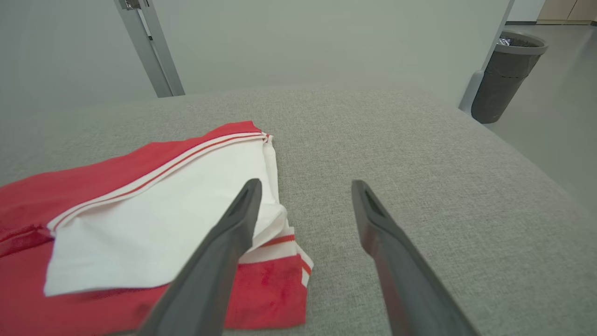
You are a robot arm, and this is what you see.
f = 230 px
- Estimate the distance between the camera and the dark bin located at [508, 74].
- Around 79.2 cm
- Camera-to-sleeve located at [154, 224] range?
- Around 15.1 cm
- Camera-to-spot at [157, 101] range?
- Around 34.8 cm
- how far is it the dark bin located at [508, 74] to the spot at [533, 228]
- Around 92.6 cm
- Guess how far the spot at [491, 85] is from the lens.
- Around 82.5 cm
- What's the depth of the spot at [533, 228] in this frame?
- Around 17.1 cm
